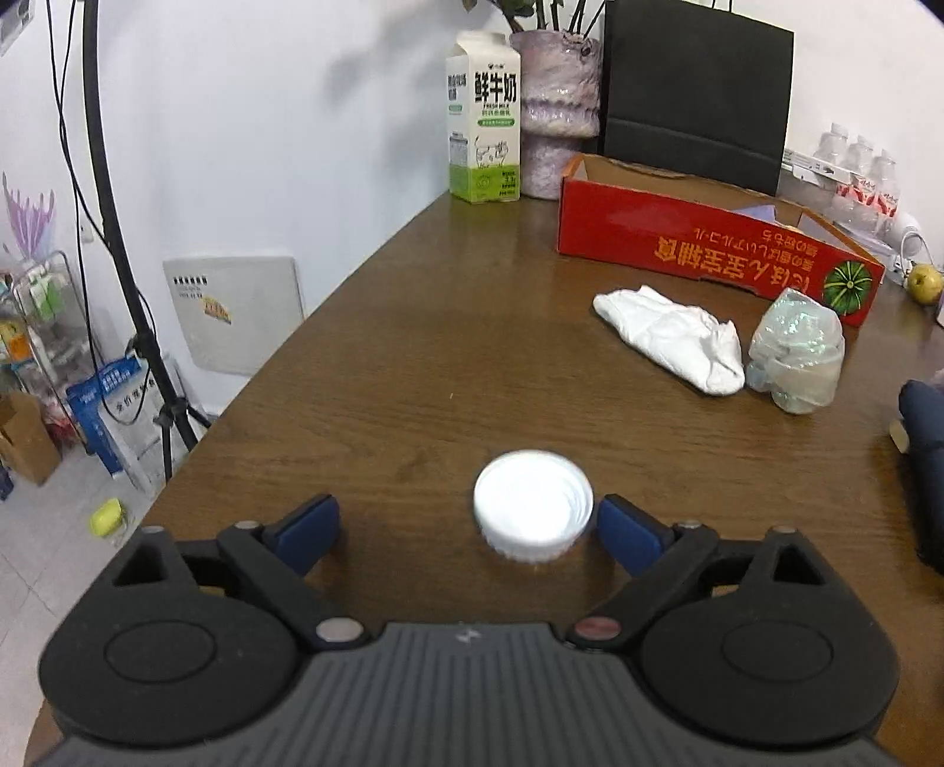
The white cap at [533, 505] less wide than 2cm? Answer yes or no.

no

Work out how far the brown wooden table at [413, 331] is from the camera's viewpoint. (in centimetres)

The distance from the camera to the brown wooden table at [413, 331] is 26.7cm.

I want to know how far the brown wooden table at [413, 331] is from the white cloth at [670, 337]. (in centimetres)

The actual distance between the brown wooden table at [413, 331] and the white cloth at [670, 337] is close to 15.6cm.

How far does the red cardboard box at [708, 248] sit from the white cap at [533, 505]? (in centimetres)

In the real scene, the white cap at [533, 505] and the red cardboard box at [708, 248] are separated by 30.3cm, point to point.

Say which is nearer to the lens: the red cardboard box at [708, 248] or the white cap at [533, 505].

In the depth comparison of the red cardboard box at [708, 248] and the white cap at [533, 505], the closer one is the white cap.

